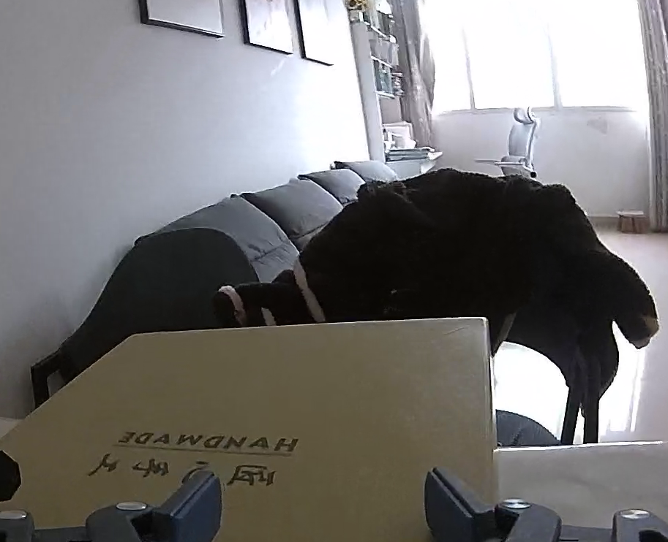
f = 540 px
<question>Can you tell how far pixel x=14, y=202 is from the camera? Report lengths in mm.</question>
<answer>Estimated at 1024 mm.</answer>
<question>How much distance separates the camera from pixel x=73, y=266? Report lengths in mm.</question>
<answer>1191 mm or so.</answer>
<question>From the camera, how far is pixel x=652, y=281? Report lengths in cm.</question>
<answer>296.1 cm, roughly.</answer>
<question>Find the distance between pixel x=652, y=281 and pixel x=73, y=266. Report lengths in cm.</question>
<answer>The distance is about 311.4 cm.</answer>
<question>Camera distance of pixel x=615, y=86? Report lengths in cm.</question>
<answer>About 407.4 cm from the camera.</answer>
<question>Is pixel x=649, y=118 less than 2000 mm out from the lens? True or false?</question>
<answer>false</answer>
